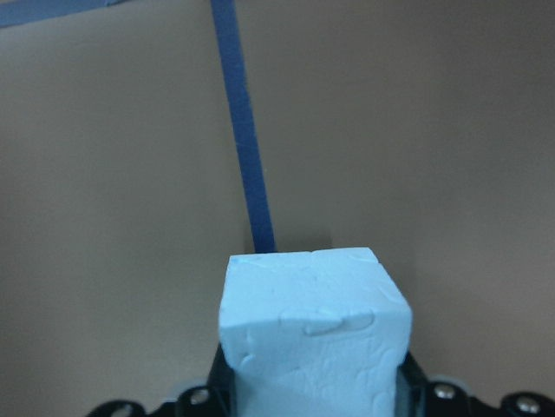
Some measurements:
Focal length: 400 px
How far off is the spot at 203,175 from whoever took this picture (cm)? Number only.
18.8

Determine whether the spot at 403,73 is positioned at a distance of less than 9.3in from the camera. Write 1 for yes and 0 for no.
1

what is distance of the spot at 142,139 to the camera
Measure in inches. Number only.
7.3

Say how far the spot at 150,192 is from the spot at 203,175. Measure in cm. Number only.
2.6

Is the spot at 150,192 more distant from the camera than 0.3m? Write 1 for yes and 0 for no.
0

